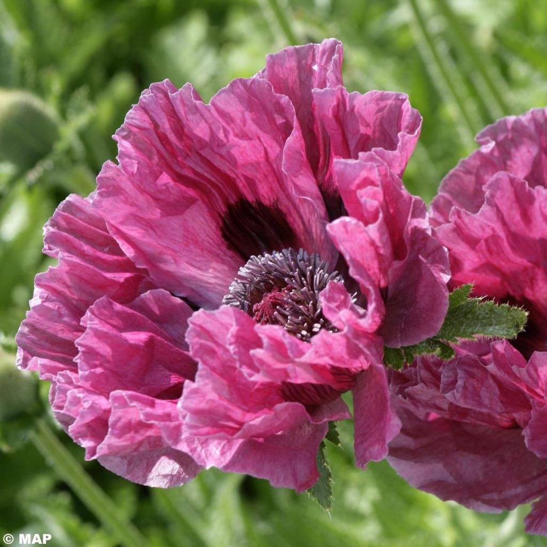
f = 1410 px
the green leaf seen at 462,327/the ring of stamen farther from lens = The ring of stamen.
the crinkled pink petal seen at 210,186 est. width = 6.9 cm.
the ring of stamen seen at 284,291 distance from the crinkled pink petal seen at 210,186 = 4.2 cm.
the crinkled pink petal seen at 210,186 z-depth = 45.8 cm.
